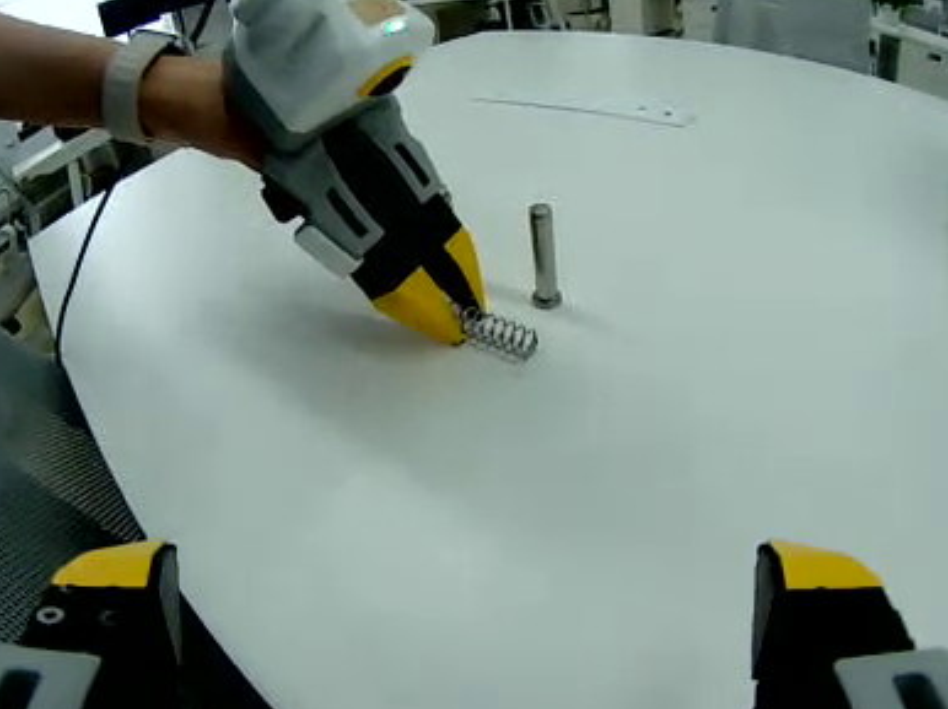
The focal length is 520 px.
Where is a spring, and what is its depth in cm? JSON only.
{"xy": [512, 339], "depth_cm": 26.2}
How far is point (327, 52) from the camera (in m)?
0.171
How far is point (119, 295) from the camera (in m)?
0.385
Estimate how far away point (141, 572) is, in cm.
7.9
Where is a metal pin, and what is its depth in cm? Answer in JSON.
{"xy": [543, 244], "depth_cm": 26.9}
